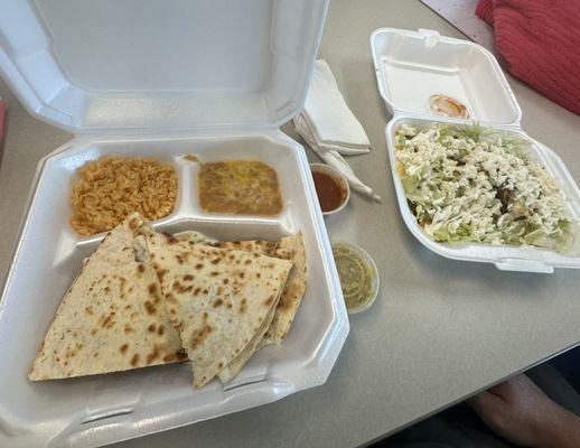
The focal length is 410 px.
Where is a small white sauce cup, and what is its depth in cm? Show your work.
Pixel: (338, 178)
Edge pixels: (324, 164), (344, 206)
Size in pixels = sqrt((344 - 324)**2 + (206 - 164)**2) = 47 px
True size ~ 4.1 cm
Distance = focal length * true size / size in pixels = 410 * 4.1 / 47 = 35.8 cm
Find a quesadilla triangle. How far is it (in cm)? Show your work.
Pixel: (110, 315)
Edge pixels: (72, 376), (142, 220)
Size in pixels = sqrt((142 - 72)**2 + (376 - 220)**2) = 171 px
True size ~ 10.8 cm
Distance = focal length * true size / size in pixels = 410 * 10.8 / 171 = 25.9 cm
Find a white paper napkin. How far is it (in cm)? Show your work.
Pixel: (333, 127)
Edge pixels: (315, 63), (375, 199)
Size in pixels = sqrt((375 - 315)**2 + (199 - 63)**2) = 149 px
True size ~ 14.3 cm
Distance = focal length * true size / size in pixels = 410 * 14.3 / 149 = 39.3 cm
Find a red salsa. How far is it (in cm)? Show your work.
Pixel: (328, 192)
Edge pixels: (317, 171), (336, 208)
Size in pixels = sqrt((336 - 317)**2 + (208 - 171)**2) = 42 px
True size ~ 3.6 cm
Distance = focal length * true size / size in pixels = 410 * 3.6 / 42 = 35.1 cm
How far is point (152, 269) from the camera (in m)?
0.267
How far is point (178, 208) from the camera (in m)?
0.318
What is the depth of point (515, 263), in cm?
33.2
